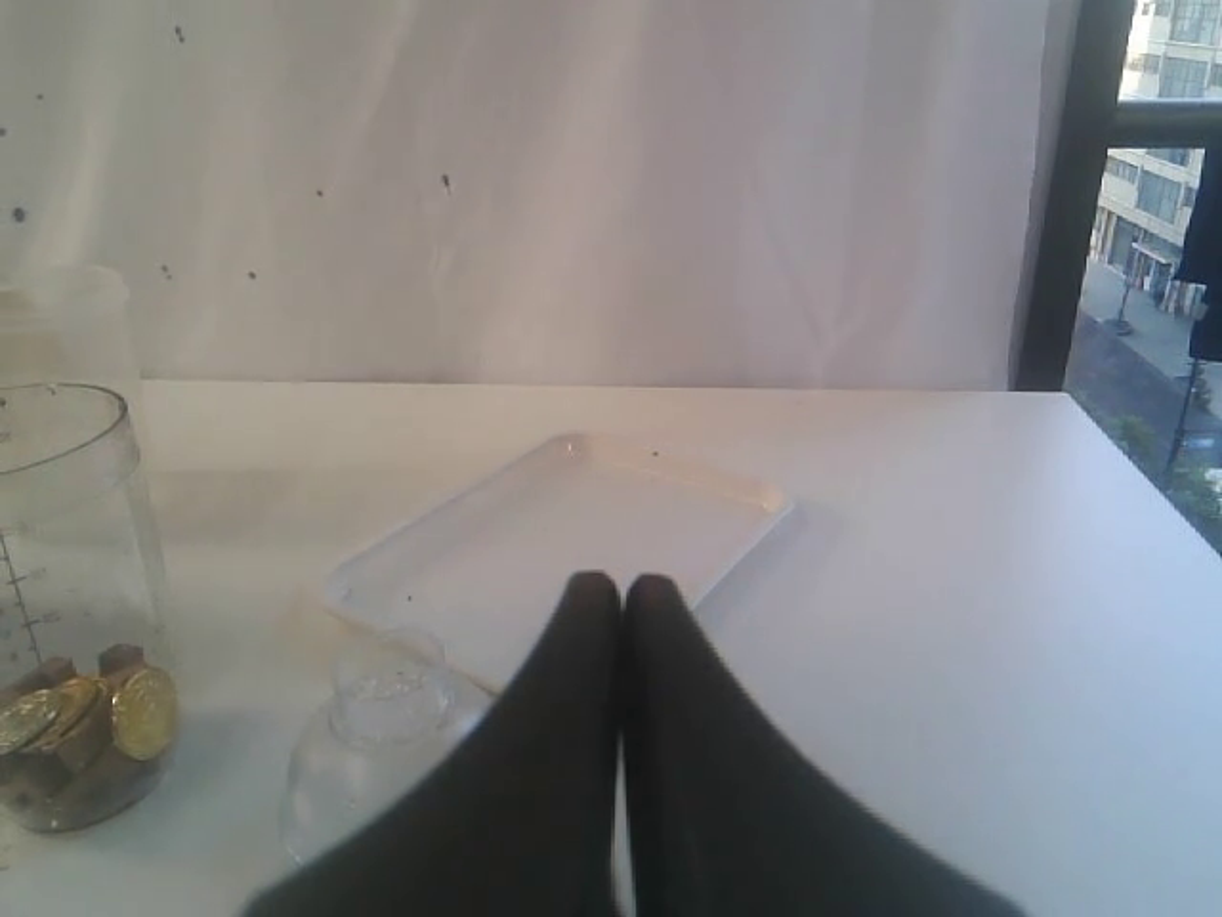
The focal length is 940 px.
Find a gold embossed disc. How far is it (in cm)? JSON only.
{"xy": [142, 705], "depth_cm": 35.8}
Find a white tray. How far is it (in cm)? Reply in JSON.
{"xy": [478, 568], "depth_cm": 51.5}
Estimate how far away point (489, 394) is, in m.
0.753
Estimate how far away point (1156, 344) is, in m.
2.373
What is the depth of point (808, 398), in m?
0.730
